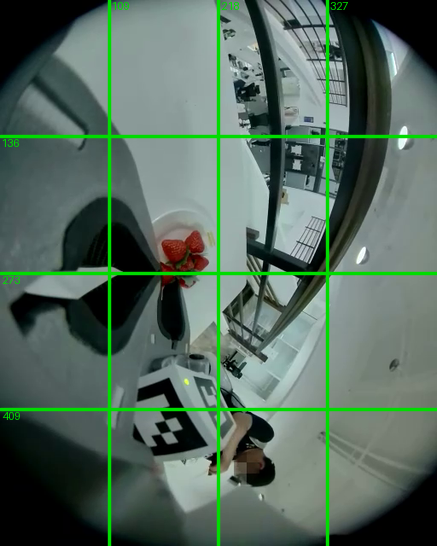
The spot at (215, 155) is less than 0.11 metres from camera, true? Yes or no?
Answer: no
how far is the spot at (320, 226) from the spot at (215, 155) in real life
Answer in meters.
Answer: around 7.02 metres
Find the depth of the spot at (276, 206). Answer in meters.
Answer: around 0.35 metres
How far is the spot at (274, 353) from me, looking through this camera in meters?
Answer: around 4.26 metres
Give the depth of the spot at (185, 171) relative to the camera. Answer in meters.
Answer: around 0.15 metres
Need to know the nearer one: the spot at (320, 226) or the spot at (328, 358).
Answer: the spot at (328, 358)
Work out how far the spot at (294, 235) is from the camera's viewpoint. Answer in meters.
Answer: around 5.13 metres
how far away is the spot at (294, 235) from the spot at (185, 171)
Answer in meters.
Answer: around 6.18 metres
